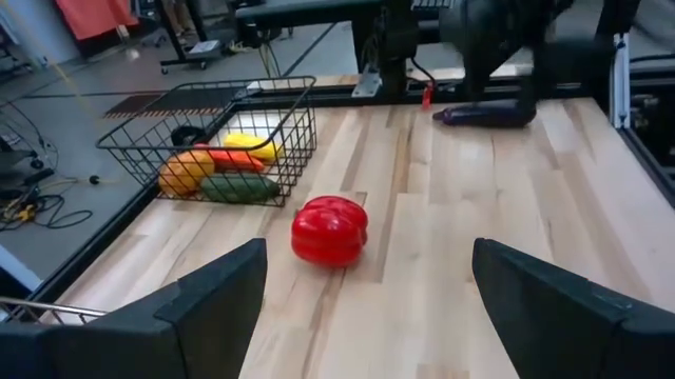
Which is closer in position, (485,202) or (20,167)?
(485,202)

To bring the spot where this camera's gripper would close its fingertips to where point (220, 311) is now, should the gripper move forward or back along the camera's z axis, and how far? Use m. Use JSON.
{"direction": "back", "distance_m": 0.034}

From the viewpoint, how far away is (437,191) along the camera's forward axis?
1.576 feet

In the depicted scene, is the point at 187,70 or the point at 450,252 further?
the point at 187,70

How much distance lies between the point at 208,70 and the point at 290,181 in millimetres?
3900

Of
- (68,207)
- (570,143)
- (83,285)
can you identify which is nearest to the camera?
(83,285)

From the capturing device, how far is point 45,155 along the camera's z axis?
2849mm

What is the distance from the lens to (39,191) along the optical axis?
2477mm

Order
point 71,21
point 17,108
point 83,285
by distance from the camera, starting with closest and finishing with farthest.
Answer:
point 83,285 < point 17,108 < point 71,21

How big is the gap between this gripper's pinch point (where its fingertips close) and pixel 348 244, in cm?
26.5

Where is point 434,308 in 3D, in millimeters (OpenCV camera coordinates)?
(94, 117, 343)

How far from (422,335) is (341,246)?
0.119 meters

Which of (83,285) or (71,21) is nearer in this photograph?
(83,285)

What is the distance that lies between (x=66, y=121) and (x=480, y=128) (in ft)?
13.866

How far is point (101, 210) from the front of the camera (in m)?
2.166

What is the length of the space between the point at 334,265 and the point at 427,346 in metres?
0.126

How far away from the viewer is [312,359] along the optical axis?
1.059ft

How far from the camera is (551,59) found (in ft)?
0.968

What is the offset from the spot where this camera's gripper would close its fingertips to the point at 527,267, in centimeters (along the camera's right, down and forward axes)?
(3.5, -0.1, -2.8)

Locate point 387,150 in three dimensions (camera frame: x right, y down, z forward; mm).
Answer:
(80, -72, 579)

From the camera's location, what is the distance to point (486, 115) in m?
0.575

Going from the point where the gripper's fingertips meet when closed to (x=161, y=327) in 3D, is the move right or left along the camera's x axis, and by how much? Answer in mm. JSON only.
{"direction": "left", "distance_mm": 40}

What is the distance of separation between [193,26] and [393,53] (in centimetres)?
453.5

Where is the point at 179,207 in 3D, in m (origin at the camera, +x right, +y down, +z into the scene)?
(-0.256, 0.024, 0.543)

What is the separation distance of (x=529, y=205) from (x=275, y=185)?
1.154ft

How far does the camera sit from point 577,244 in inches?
14.75

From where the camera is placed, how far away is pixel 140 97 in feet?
12.052
